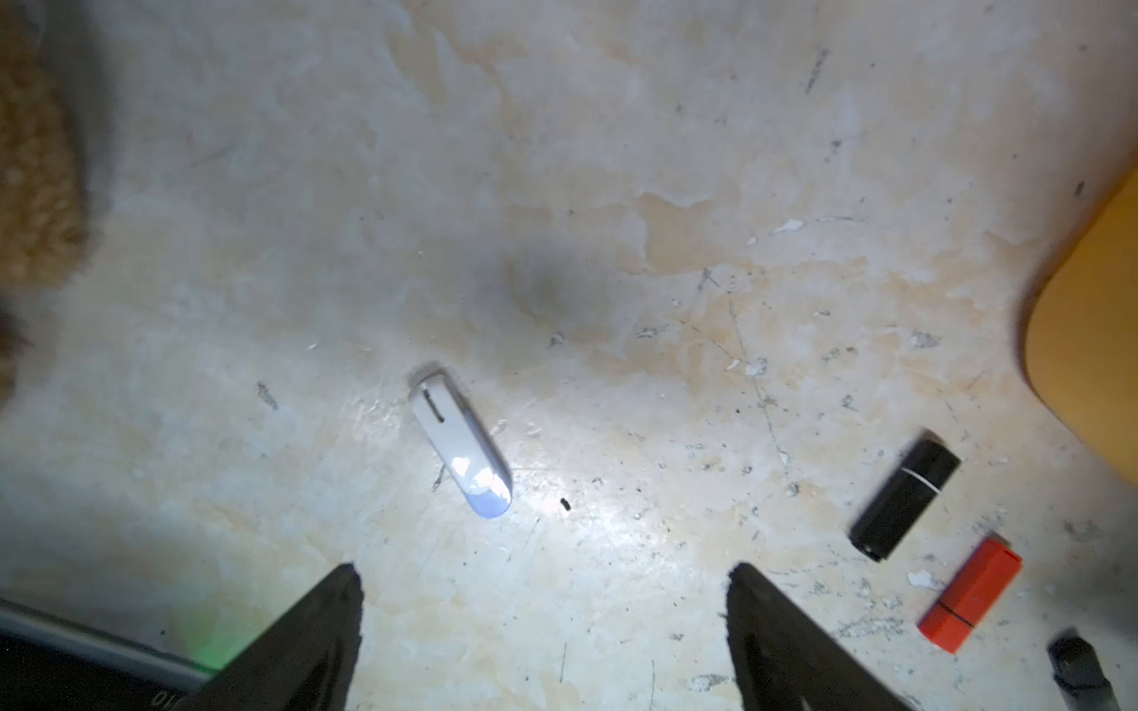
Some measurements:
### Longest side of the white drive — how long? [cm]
6.0

